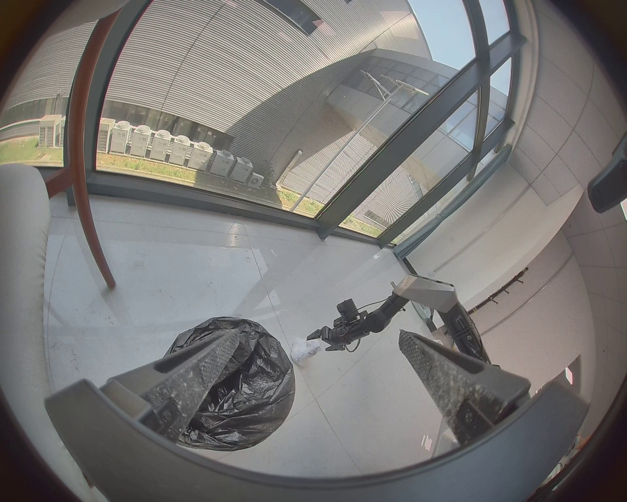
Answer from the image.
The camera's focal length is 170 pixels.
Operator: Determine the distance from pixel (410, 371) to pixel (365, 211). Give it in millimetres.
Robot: I get 1498mm.
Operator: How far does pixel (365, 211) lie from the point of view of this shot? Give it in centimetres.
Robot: 170.4cm from the camera.
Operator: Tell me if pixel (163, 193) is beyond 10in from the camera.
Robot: Yes.
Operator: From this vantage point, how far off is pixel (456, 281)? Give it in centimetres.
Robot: Close to 251.2cm.
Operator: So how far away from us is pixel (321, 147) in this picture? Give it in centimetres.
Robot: That's 87.1cm.
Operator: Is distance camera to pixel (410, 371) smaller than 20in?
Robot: No.
